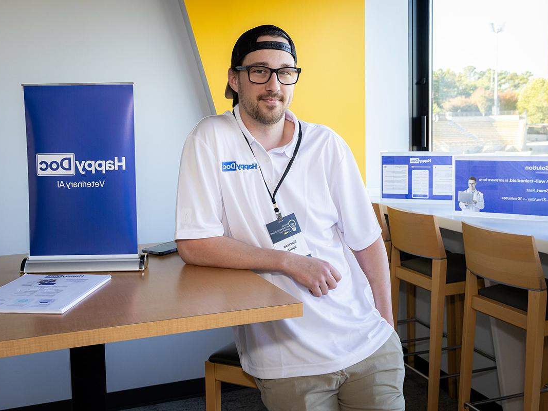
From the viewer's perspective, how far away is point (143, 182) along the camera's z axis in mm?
3162

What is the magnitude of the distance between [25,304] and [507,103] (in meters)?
2.95

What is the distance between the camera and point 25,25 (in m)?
2.89

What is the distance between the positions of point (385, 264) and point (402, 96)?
7.79 ft

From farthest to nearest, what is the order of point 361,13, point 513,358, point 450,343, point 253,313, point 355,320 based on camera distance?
point 361,13, point 450,343, point 513,358, point 355,320, point 253,313

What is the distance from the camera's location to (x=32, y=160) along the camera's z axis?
4.88 feet

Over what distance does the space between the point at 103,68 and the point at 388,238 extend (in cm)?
192

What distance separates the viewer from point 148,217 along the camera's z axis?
10.5 feet

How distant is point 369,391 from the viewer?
1532 millimetres

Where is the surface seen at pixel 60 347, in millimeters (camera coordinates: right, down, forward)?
(-402, 266, 1009)

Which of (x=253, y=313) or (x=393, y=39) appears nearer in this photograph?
(x=253, y=313)

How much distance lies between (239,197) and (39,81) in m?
1.81

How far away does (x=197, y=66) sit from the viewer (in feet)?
10.5

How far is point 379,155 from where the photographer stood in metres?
3.70

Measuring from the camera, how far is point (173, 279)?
1450mm

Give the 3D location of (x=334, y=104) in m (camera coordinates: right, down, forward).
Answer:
(0.40, -0.67, 3.54)

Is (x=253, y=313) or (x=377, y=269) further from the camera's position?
(x=377, y=269)

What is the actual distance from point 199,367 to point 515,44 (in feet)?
8.89

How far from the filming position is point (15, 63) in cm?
288

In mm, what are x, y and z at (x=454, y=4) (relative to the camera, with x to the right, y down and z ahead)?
(1234, -1373, 3653)

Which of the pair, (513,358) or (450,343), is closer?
(513,358)

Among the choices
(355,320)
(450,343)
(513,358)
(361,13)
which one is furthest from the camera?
(361,13)

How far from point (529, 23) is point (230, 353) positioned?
2546mm
